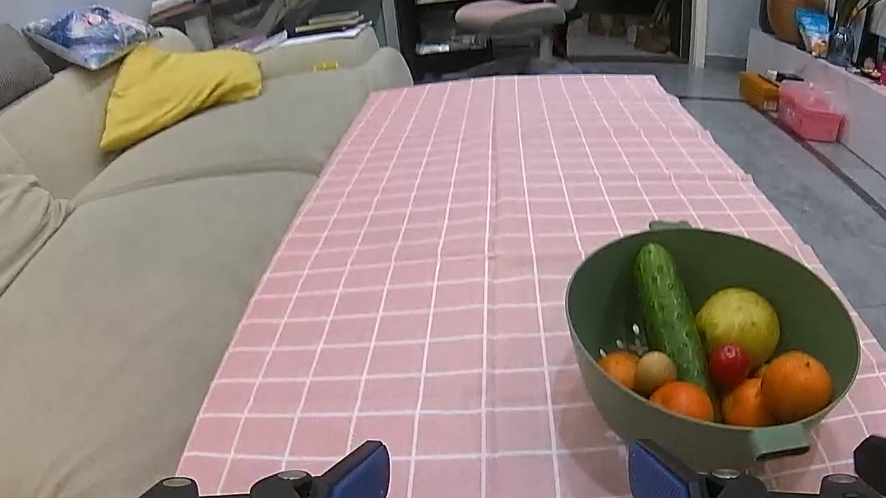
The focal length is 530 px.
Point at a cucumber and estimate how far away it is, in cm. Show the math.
Location: (668, 312)
Edge pixels: (644, 328), (693, 315)
Size in pixels = √((693 - 644)² + (328 - 315)²) = 51 px
True size ≈ 3.5 cm
Distance = focal length × true size / size in pixels = 530 × 3.5 / 51 = 36.4 cm
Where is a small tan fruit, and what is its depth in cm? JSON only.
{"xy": [654, 372], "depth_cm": 31.2}
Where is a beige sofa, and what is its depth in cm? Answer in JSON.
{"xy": [114, 248], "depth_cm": 58.9}
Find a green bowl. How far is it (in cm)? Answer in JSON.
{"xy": [810, 290], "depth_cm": 33.7}
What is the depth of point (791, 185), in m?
1.508
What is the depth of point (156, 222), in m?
0.641
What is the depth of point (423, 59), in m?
2.460
